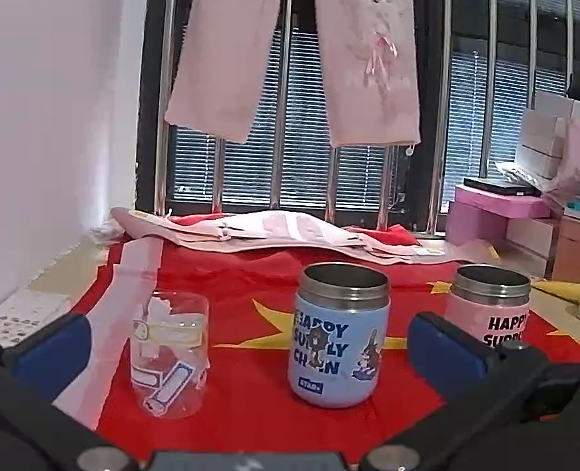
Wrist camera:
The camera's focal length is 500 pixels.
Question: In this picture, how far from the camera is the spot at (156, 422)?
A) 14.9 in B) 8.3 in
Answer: A

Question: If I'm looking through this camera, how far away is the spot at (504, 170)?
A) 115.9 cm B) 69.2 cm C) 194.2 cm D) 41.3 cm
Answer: A

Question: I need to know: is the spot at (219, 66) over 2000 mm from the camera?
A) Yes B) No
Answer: B

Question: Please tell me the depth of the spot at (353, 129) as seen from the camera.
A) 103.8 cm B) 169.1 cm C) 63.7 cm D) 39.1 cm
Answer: A

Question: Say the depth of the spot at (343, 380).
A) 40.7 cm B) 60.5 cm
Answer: A

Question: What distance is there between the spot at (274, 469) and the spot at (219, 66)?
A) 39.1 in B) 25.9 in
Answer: A

